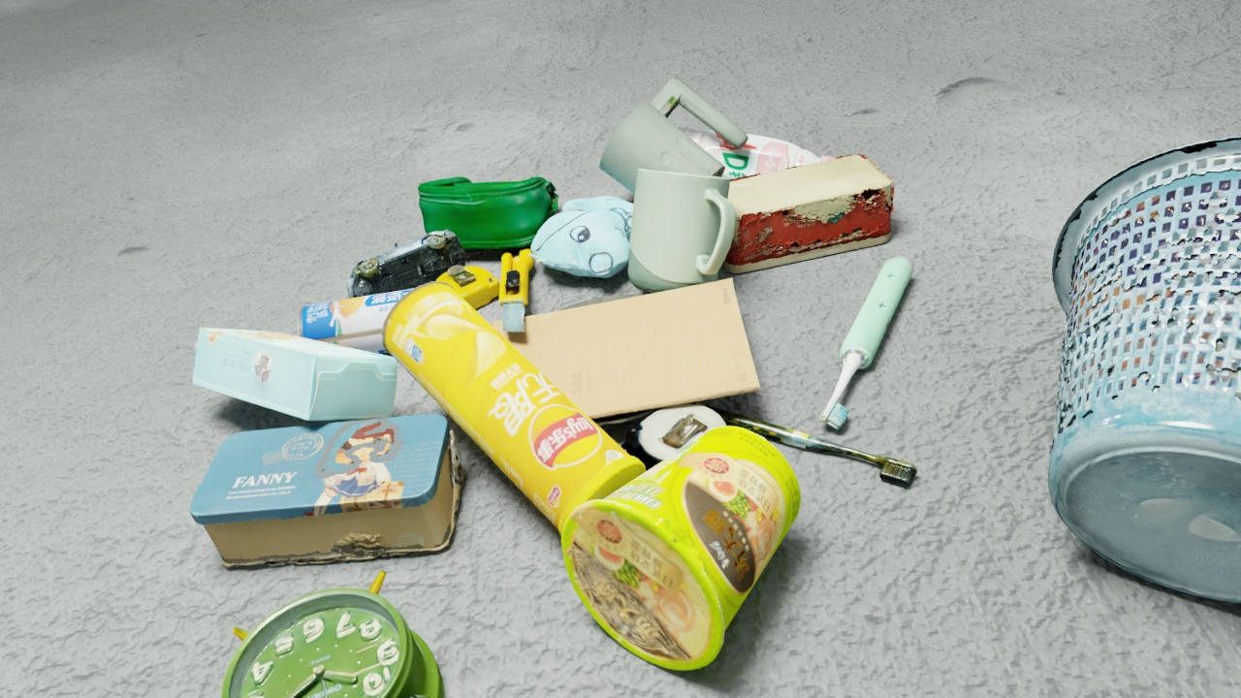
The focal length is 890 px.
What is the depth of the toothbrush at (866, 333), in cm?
72.3
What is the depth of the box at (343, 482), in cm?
62.5
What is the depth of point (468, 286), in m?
0.840
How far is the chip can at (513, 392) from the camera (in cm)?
62.3
